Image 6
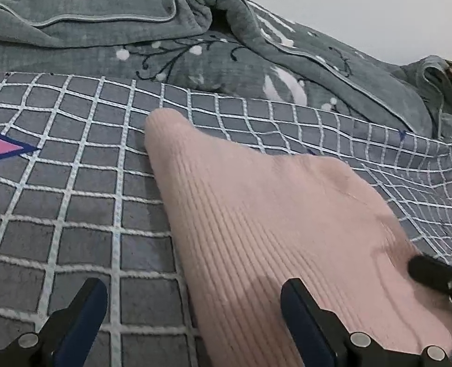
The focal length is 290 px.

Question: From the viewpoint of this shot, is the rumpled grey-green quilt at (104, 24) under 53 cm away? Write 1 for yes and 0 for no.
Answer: 1

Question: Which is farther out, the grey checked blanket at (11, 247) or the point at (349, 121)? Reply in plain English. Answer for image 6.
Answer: The point at (349, 121).

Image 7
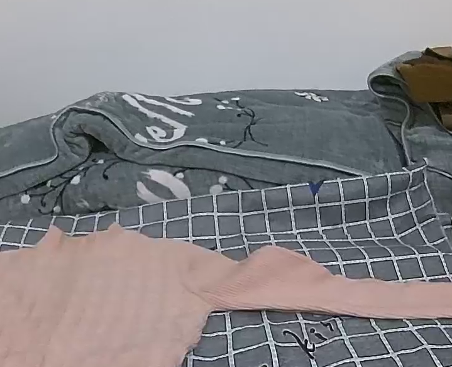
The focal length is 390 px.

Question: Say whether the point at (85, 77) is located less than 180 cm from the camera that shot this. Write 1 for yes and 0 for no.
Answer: 1

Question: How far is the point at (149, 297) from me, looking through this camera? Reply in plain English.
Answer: Its depth is about 45.9 cm.

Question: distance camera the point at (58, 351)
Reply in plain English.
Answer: Somewhere near 35.1 cm.

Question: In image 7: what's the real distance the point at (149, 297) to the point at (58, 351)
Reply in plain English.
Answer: Just about 13.9 cm.

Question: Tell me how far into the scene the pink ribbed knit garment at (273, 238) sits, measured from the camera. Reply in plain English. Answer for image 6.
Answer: Looks like 16.1 cm.

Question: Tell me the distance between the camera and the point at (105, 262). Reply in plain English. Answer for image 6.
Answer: Looks like 16.7 cm.

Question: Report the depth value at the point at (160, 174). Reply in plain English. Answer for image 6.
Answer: Estimated at 22.6 cm.

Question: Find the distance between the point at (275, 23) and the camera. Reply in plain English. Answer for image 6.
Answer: The depth is 54.4 cm.

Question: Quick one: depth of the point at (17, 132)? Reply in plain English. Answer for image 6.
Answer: 23.1 cm.

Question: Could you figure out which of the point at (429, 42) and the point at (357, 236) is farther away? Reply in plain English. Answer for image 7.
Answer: The point at (429, 42) lies farther out.

